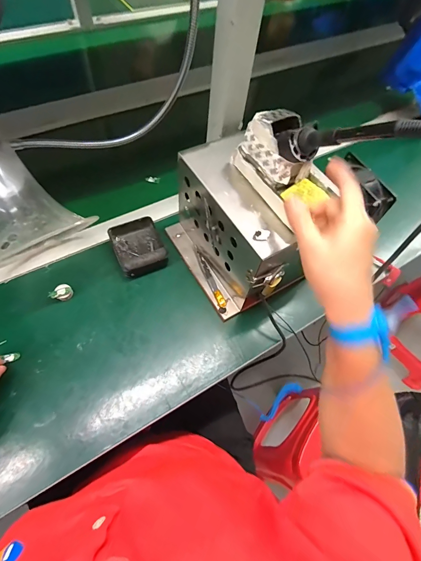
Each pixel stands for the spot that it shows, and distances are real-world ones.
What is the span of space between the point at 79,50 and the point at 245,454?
1125 mm

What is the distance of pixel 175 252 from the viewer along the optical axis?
51.6cm

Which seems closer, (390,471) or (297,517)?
(297,517)

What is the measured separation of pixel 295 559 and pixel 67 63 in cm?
115.2

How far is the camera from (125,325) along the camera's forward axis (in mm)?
445

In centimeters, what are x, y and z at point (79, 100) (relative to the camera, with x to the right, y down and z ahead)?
(-30.1, -41.3, 68.0)

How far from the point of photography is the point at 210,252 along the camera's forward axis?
1.587ft

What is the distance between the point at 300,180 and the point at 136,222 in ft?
0.933

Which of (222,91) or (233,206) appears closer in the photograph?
(233,206)

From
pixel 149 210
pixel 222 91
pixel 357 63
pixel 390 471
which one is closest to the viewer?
pixel 390 471

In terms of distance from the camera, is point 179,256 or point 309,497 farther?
point 179,256

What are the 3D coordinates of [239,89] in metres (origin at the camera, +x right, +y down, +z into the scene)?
(0.041, -0.268, 0.415)

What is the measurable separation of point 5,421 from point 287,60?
3.544ft

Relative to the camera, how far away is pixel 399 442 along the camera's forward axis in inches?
11.46

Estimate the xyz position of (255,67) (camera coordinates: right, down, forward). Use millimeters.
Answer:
(128, -606, 844)

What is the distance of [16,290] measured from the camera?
0.457 meters

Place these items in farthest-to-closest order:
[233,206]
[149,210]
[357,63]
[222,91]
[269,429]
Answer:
1. [357,63]
2. [269,429]
3. [149,210]
4. [222,91]
5. [233,206]

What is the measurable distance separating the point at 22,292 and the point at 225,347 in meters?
0.323

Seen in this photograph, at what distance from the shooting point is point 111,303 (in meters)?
0.462

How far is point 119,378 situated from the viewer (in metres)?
0.411

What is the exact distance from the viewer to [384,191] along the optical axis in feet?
1.551

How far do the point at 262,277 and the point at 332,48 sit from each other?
0.909 meters

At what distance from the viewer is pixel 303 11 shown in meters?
1.258
